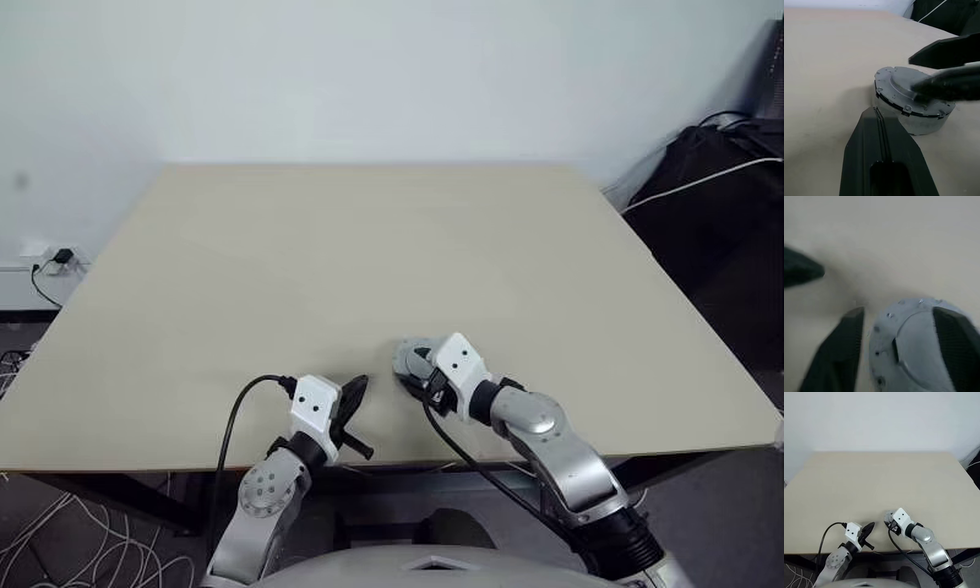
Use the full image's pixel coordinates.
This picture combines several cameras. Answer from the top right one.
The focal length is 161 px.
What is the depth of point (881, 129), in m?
0.071
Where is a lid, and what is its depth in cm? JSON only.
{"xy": [903, 87], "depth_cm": 15.6}
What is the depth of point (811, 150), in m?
0.134
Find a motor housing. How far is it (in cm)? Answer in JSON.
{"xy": [923, 122], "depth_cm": 14.5}
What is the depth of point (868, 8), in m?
0.797
